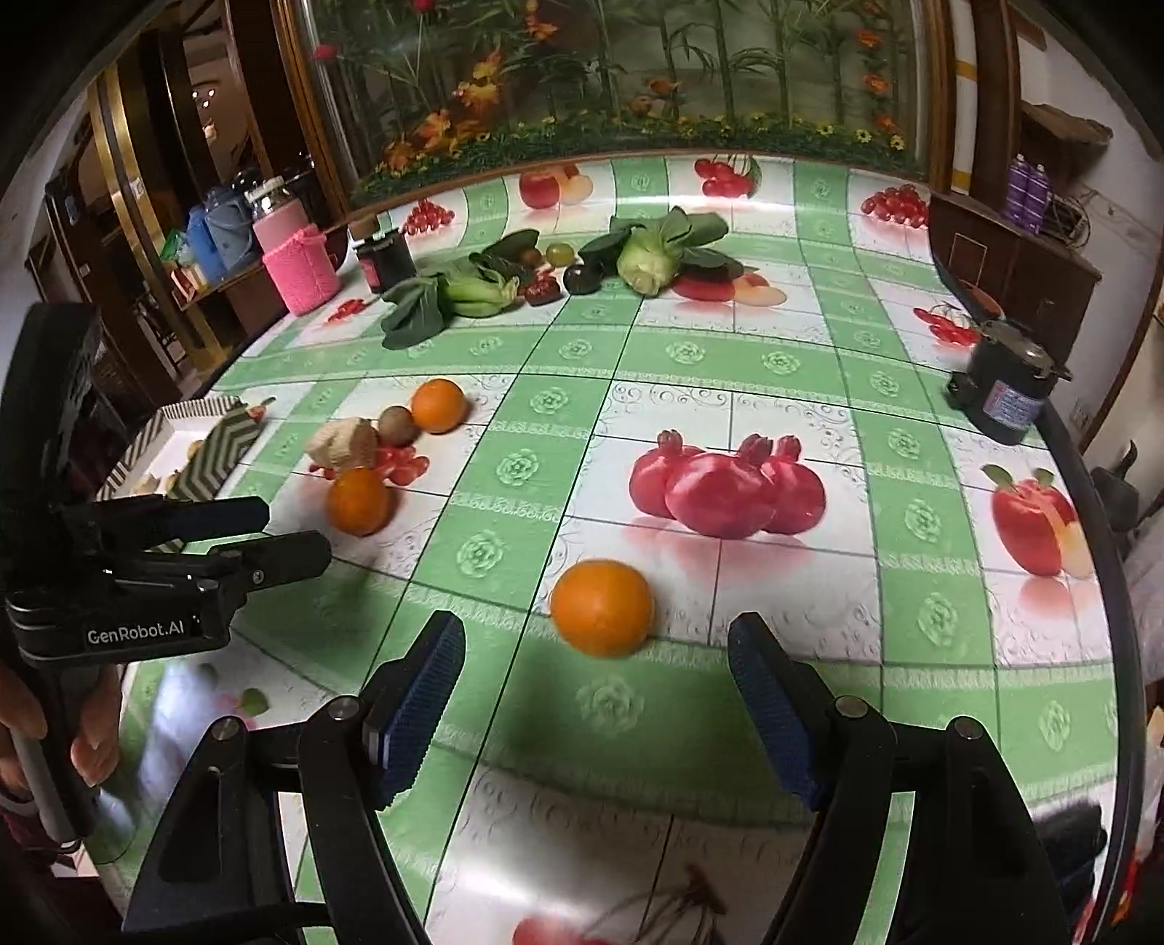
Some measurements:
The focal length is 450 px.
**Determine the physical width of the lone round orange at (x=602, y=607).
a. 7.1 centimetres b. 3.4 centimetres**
b

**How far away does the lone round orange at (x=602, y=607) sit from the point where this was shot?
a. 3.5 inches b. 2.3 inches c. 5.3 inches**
c

